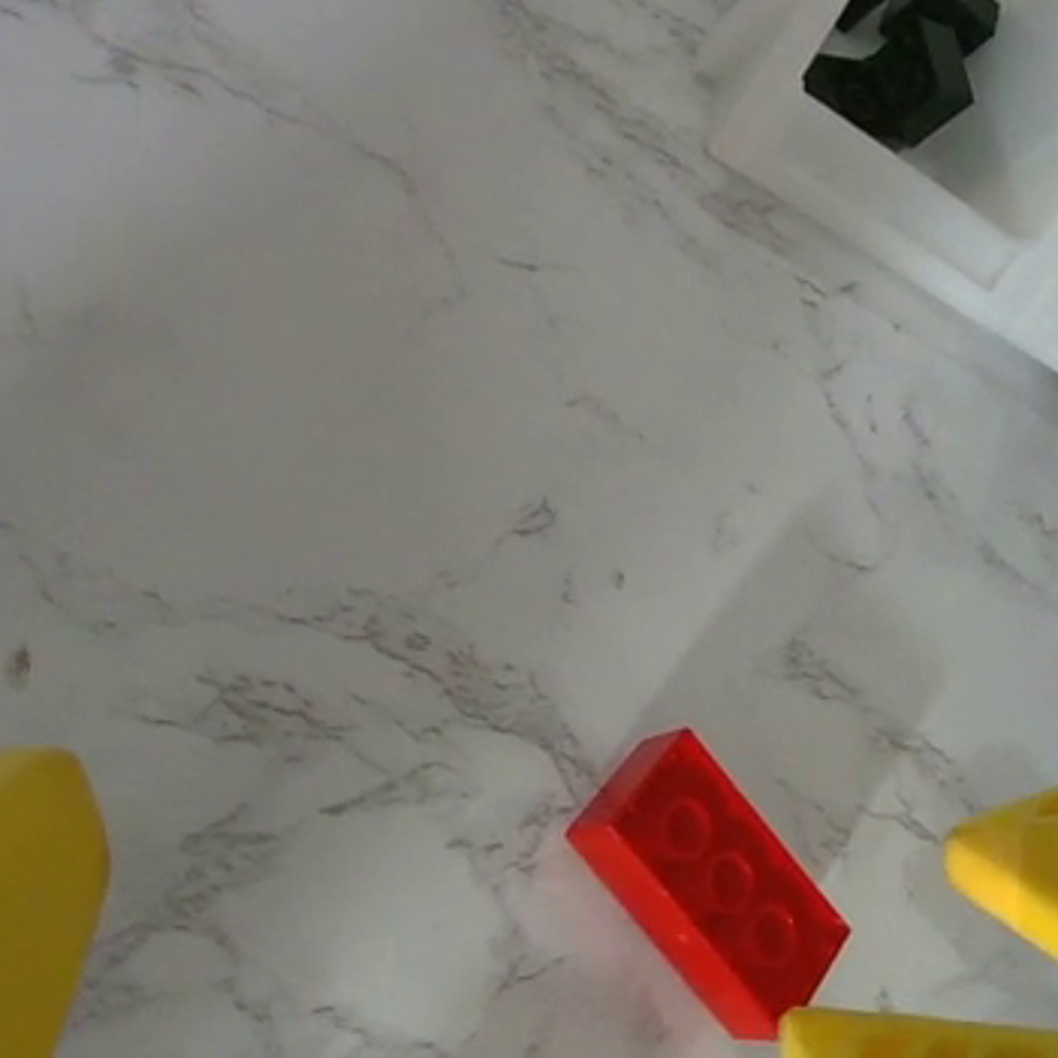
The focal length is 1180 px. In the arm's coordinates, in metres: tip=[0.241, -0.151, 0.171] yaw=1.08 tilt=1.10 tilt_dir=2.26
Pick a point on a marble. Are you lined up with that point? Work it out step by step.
Marble: at (278, 393)
Spot straight below the gripper: (154, 919)
Offset right in the picture ≈ 0.004 m
Offset up in the picture ≈ 0.109 m
Picture right, in the arm's axes = (cos(yaw), sin(yaw)) = (cos(1.08), sin(1.08)) = (0.471, 0.882)
Picture up, in the arm's axes = (-sin(yaw), cos(yaw)) = (-0.882, 0.471)
Move = offset right · picture right + offset up · picture up = 0.004 · (0.471, 0.882) + 0.109 · (-0.882, 0.471) = (-0.094, 0.055) m
New position = tip + move = (0.241, -0.151) + (-0.094, 0.055) = (0.147, -0.096) m
Length of the move = √((-0.094)² + 0.055²) = 0.109 m
Lined up (within 0.02 m)? 0.109 ≥ 0.02, so no
